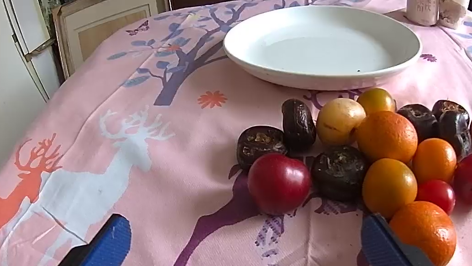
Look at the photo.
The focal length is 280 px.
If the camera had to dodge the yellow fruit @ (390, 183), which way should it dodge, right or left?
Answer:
left
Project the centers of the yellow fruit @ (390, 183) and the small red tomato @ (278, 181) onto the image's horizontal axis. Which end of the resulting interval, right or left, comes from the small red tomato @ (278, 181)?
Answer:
left
